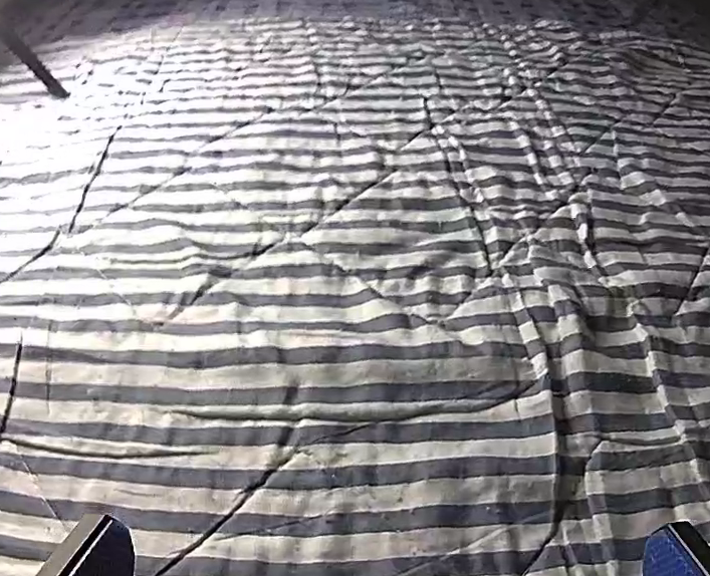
the striped bed at pixel column 287, row 308 camera range ... 0.32 metres
the surface at column 57, row 535 depth value ... 0.23 metres
distance camera to the surface at column 135, row 465 ... 0.26 metres
depth at the surface at column 382, row 357 ... 0.29 metres
nearer item, the surface at column 432, row 136 vs the surface at column 240, row 575 ... the surface at column 240, row 575
depth reading for the surface at column 689, row 369 ... 0.29 metres
lens-to-surface at column 551, row 150 distance ... 0.43 metres
